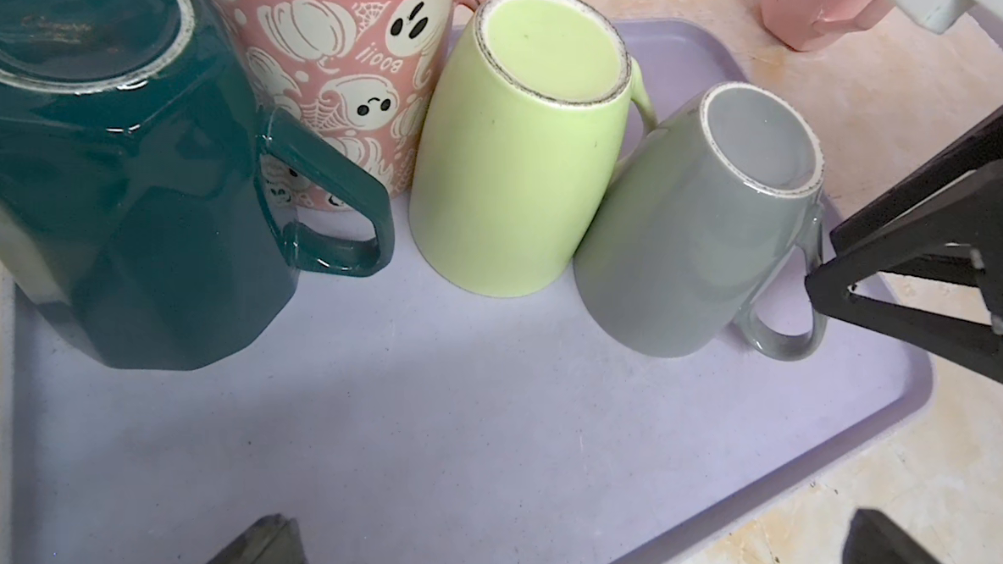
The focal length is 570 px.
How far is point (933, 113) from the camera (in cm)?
46.7
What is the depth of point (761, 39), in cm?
44.4
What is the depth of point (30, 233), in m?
0.14
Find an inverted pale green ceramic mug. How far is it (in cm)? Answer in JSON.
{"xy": [520, 153], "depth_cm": 19.2}
